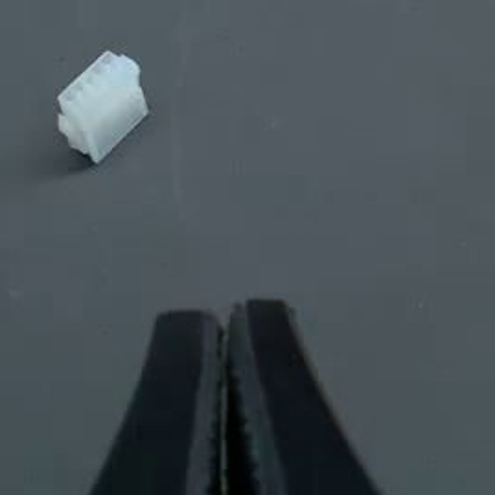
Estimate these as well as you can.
### I'm about to grab the little white terminal at (x=102, y=103). How wide is it, in inches? Leave out the unit.
1.2

### What's the camera depth reading for the gray mat at (x=135, y=253), in inches? Leave out the unit.
12.5

